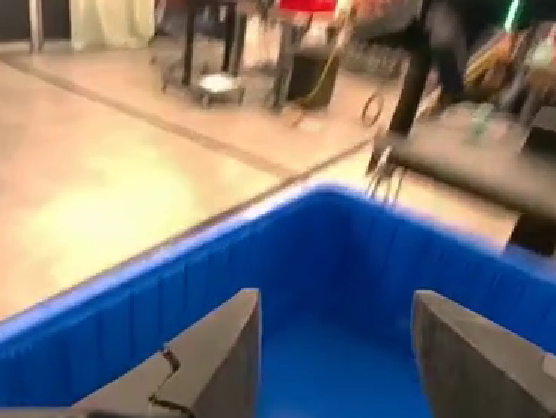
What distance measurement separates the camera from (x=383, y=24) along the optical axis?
44.9 centimetres

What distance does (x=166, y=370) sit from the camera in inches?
2.65

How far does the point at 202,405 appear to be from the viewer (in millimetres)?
60

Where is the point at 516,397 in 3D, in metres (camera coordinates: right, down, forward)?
(0.032, 0.025, 0.063)

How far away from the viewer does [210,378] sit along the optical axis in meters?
0.065

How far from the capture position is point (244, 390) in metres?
0.084

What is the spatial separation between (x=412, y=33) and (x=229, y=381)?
0.420 metres

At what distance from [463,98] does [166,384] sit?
0.411 meters

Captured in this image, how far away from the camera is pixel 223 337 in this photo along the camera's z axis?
0.078m

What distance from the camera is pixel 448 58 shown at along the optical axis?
1.278 ft

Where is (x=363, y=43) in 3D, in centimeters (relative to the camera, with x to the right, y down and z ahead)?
(8.5, -16.2, 48.0)

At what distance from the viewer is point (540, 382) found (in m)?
0.062

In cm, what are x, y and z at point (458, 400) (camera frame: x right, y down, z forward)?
(3.0, 3.2, 8.0)

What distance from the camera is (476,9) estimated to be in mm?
399
